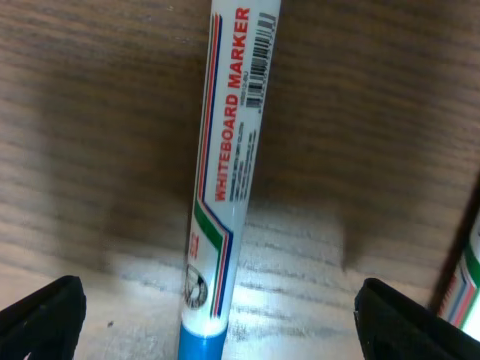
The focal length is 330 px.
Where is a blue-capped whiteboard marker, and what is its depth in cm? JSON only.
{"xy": [242, 18], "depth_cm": 7.0}
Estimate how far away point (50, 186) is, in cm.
9.8
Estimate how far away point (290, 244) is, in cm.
10.4
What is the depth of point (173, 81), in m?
0.089
